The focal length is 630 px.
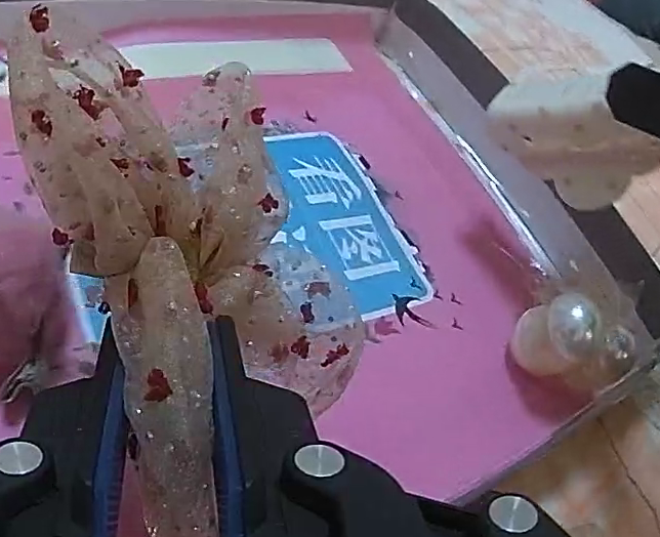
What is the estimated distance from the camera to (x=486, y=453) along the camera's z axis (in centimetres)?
19.6

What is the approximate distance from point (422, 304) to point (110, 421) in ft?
0.502

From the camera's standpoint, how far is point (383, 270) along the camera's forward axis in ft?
0.738

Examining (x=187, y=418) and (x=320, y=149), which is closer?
(x=187, y=418)

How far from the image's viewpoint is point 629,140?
19.5 cm

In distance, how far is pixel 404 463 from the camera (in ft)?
0.598

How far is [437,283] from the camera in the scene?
0.233 meters

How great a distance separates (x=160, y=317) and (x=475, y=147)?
0.228 meters

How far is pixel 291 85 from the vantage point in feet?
0.896

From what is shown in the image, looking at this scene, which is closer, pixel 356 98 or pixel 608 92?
pixel 608 92

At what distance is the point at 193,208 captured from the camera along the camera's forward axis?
0.118 metres

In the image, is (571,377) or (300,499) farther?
(571,377)

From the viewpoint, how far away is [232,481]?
0.077 meters

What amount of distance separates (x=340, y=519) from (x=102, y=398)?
0.134 ft

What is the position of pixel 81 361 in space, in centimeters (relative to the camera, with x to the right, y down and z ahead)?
(-6.5, 2.6, 15.8)

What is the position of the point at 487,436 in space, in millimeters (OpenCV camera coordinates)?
(54, 55, 201)

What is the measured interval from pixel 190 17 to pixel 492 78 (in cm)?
14.5
